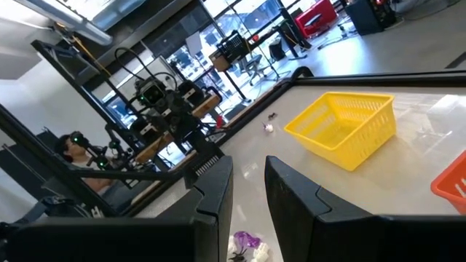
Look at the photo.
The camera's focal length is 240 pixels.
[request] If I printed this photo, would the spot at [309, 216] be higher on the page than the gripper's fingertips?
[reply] No.
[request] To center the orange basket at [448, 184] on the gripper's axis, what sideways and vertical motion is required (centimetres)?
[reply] It's 15.5 cm right and 4.7 cm down.
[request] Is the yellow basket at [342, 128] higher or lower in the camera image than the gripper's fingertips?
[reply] The yellow basket at [342, 128] is higher in the camera image.
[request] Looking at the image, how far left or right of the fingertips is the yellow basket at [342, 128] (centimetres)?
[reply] That's 18.2 cm right.
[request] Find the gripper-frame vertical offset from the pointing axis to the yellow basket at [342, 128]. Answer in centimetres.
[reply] Shift 8.7 cm down.
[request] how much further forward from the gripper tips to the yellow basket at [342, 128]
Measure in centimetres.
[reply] Still 29.2 cm.
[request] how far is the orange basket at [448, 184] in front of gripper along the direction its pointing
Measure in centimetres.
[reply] 5.8 cm in the pointing direction.
